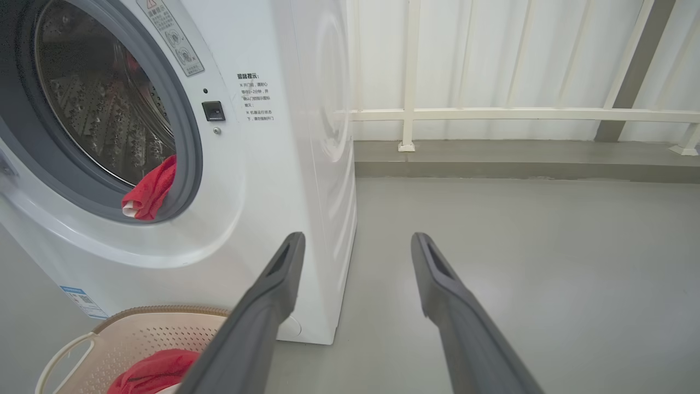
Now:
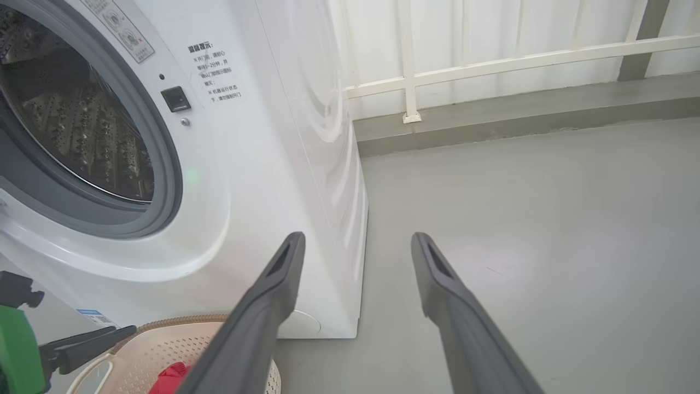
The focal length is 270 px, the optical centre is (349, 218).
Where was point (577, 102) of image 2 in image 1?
[555, 155]
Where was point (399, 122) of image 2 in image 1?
[394, 149]
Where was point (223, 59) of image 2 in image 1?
[265, 89]
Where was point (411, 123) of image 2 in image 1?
[405, 152]
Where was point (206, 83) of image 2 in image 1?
[246, 105]
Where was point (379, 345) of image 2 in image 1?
[353, 354]
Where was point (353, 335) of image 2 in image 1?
[330, 342]
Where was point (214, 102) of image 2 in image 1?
[249, 120]
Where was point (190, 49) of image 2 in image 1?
[239, 76]
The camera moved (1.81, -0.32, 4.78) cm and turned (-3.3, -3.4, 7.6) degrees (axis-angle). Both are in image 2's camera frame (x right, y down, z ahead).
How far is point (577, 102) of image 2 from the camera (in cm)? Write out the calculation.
Match in image 1: (555, 155)
Lens distortion: too large to triangulate
Depth by eye ≈ 100.8 cm
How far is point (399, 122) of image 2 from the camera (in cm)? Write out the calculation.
Match in image 1: (394, 149)
Lens distortion: small
With the camera's turn undone = (394, 149) rotated by (3.3, 3.4, -7.6) degrees = (401, 125)
Parallax in y = 125 - 122 = 3 px, too small to triangulate
Depth by eye ≈ 118.7 cm
